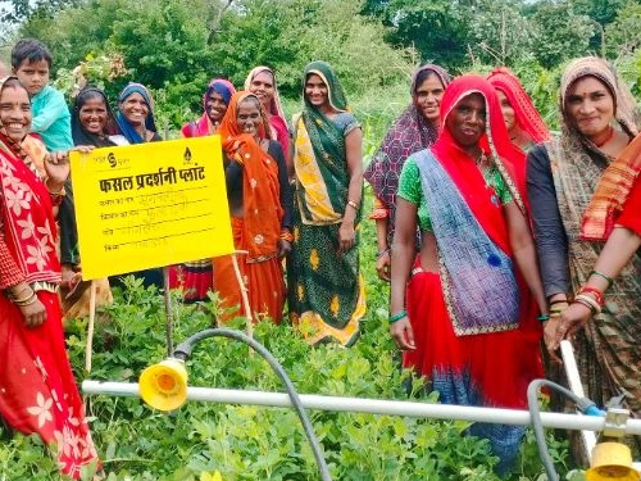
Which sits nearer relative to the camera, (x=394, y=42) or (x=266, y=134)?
(x=266, y=134)

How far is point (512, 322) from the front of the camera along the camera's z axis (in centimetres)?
324

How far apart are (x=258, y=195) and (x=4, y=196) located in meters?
2.20

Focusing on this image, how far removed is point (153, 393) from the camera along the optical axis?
133cm

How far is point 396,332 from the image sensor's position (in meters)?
3.42

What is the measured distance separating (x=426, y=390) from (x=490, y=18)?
1184 inches

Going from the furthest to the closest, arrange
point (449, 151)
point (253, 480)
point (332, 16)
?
point (332, 16) → point (449, 151) → point (253, 480)

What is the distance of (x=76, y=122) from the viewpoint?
16.8 ft

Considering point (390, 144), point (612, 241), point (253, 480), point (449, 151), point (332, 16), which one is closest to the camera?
point (253, 480)

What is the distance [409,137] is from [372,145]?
29.2ft

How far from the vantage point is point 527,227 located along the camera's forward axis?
3227 millimetres

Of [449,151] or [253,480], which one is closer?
[253,480]

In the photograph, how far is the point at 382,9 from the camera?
38.8 meters

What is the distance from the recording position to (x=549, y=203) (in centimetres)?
303

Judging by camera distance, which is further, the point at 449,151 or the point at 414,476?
the point at 449,151

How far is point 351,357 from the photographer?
131 inches

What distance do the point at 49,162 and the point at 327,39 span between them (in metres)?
18.8

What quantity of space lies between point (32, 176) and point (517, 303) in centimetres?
192

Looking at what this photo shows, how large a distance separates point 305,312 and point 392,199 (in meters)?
0.98

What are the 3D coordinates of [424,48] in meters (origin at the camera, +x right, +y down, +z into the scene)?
(4.52, -8.38, 36.56)

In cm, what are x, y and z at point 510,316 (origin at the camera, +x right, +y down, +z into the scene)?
(72, 29, 323)

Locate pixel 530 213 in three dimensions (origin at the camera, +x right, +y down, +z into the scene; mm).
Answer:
(774, -101, 3146)

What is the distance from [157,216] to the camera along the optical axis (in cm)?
344
